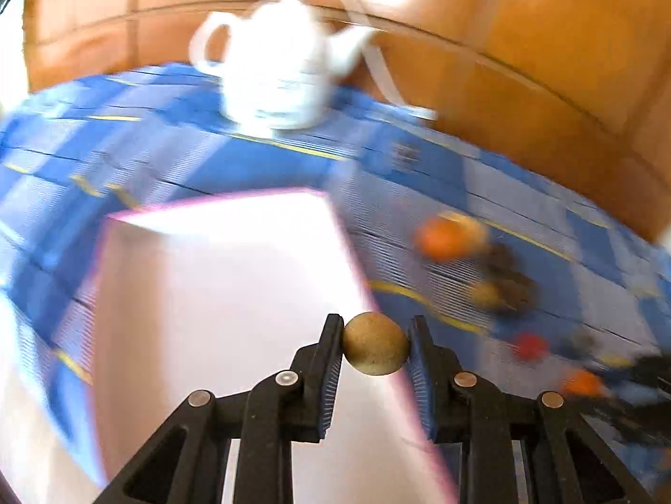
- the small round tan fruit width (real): 26 mm
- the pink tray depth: 187 mm
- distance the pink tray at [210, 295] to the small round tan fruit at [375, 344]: 148 mm
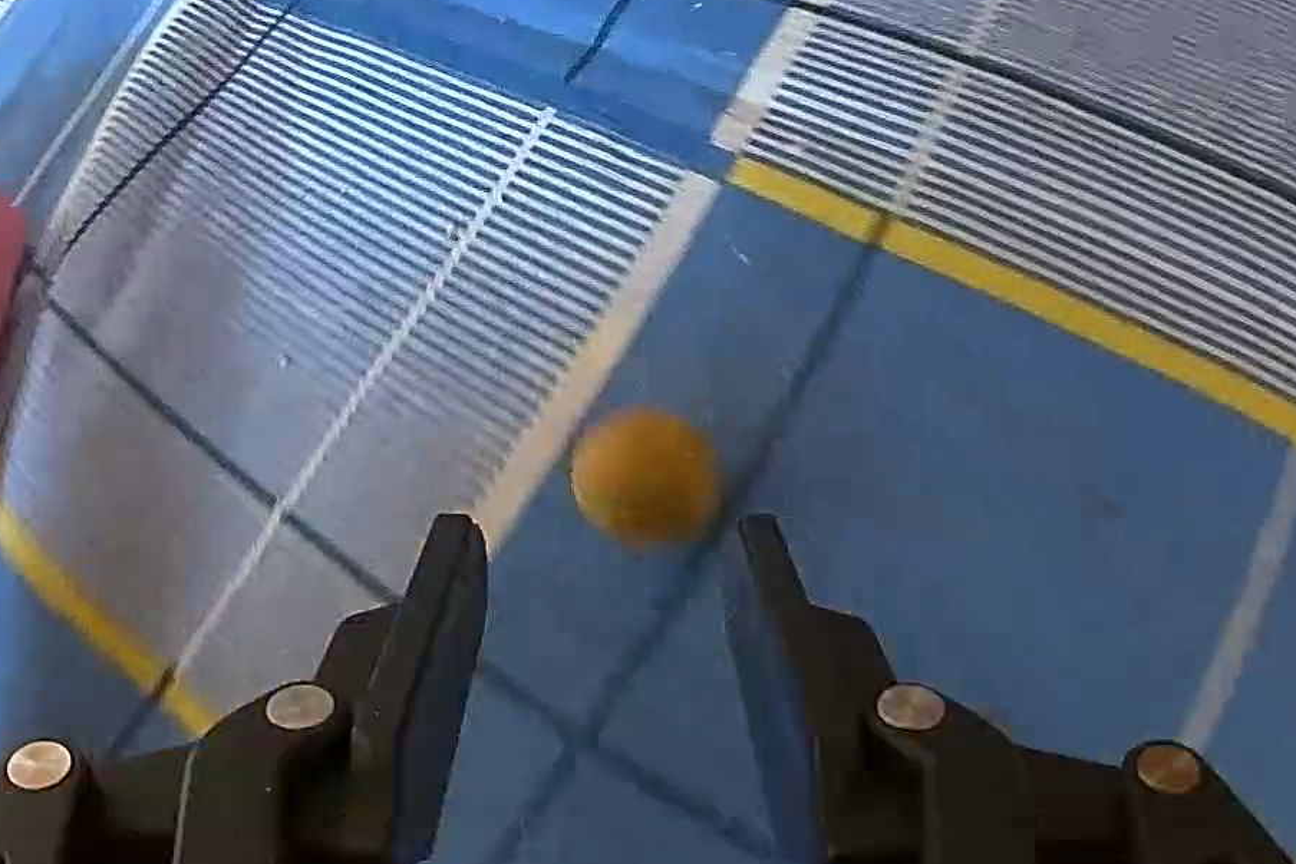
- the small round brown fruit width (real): 25 mm
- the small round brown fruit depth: 139 mm
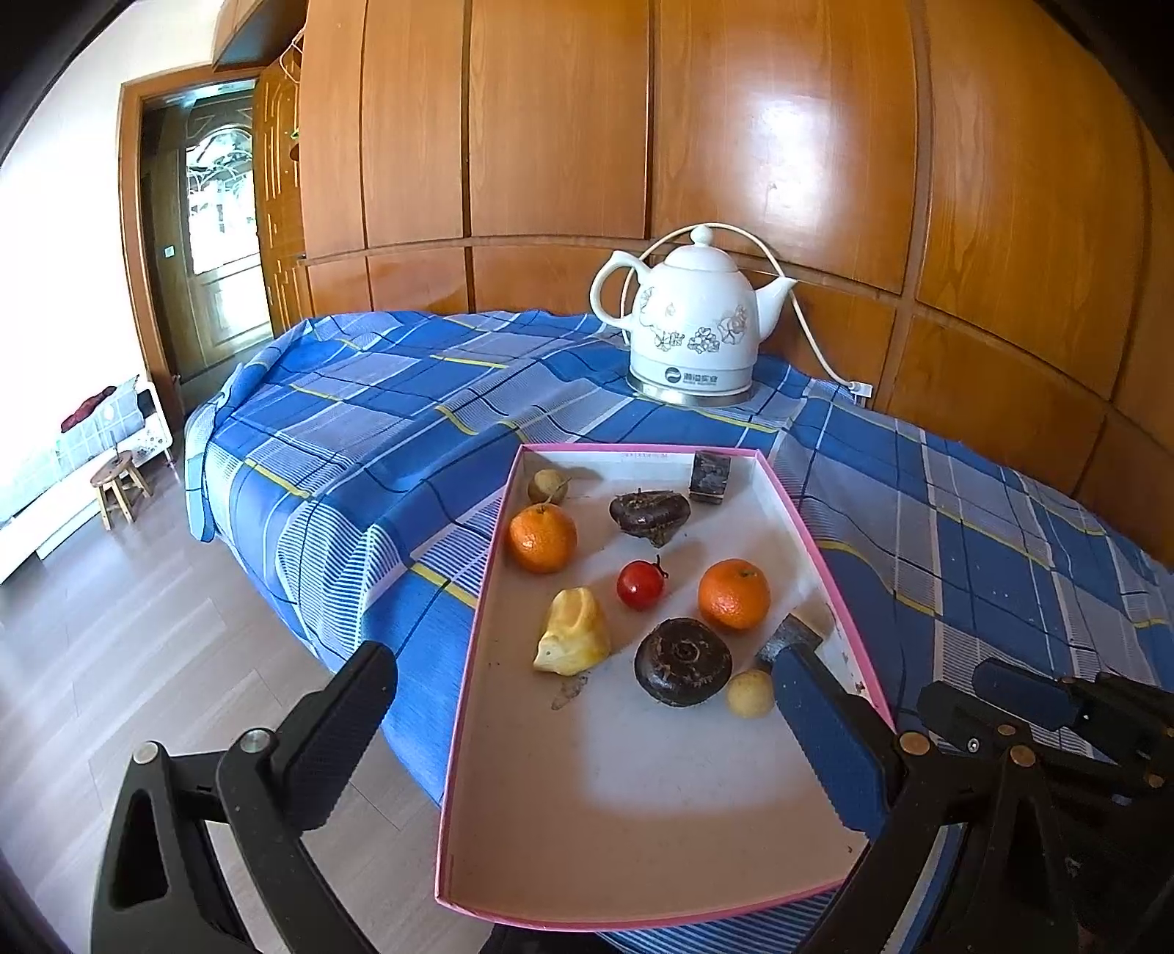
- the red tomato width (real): 27 mm
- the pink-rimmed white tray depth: 202 mm
